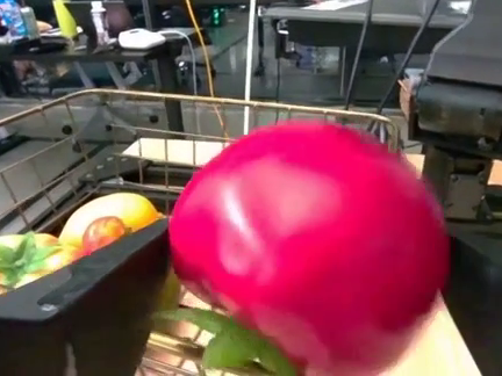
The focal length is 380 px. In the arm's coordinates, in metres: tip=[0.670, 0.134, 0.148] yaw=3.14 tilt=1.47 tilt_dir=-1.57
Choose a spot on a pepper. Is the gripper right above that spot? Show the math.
Pepper: at (308, 243)
Spot straight below the gripper: (305, 236)
Error right in the picture ≈ -0.002 m
Error up in the picture ≈ -0.028 m
Picture right, in the arm's axes = (cos(yaw), sin(yaw)) = (cos(3.14), sin(3.14)) = (-1.000, 0.002)
Picture up, in the arm's axes = (-sin(yaw), cos(yaw)) = (-0.002, -1.000)
Move = error right × picture right + error up × picture up = -0.002 × (-1.000, 0.002) + (-0.028) × (-0.002, -1.000) = (0.002, 0.028) m
Goal = tip + move = (0.670, 0.134) + (0.002, 0.028) = (0.672, 0.162) m
Distance to move = √(0.002² + 0.028²) = 0.028 m
Lined up (within 0.02 m)? 0.028 ≥ 0.02, so no
